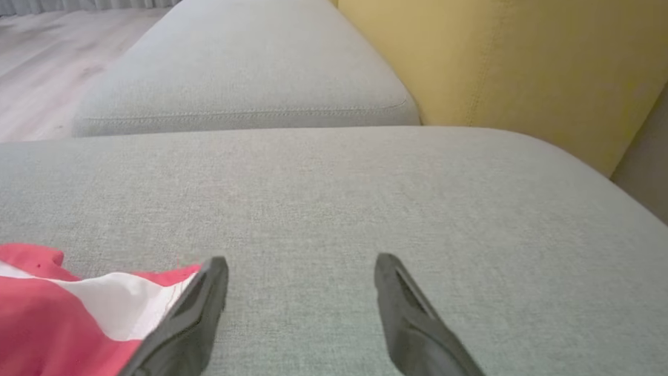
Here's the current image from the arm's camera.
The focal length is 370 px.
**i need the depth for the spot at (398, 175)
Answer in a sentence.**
The spot at (398, 175) sits about 321 mm away.

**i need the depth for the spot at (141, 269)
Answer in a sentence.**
The spot at (141, 269) sits about 203 mm away.

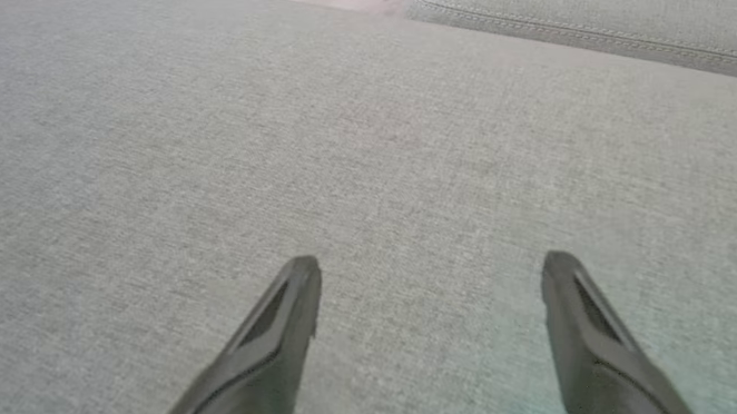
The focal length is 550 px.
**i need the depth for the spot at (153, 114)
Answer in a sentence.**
The spot at (153, 114) sits about 221 mm away.

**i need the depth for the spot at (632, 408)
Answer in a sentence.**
The spot at (632, 408) sits about 67 mm away.

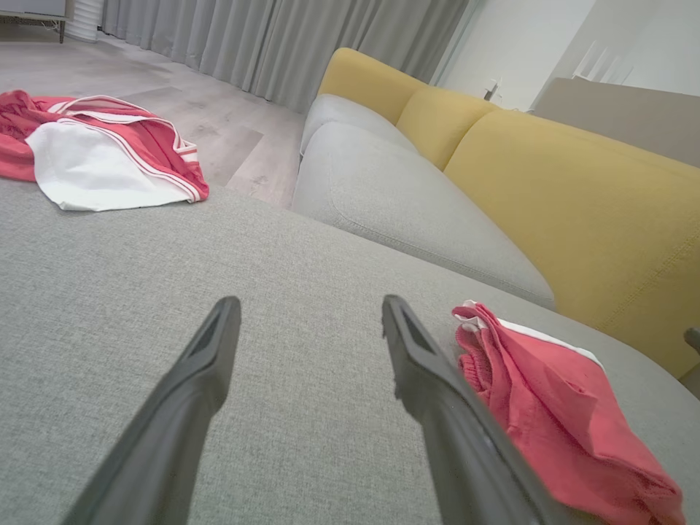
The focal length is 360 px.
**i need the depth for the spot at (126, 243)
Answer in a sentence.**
The spot at (126, 243) sits about 259 mm away.

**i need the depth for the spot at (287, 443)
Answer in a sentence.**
The spot at (287, 443) sits about 189 mm away.

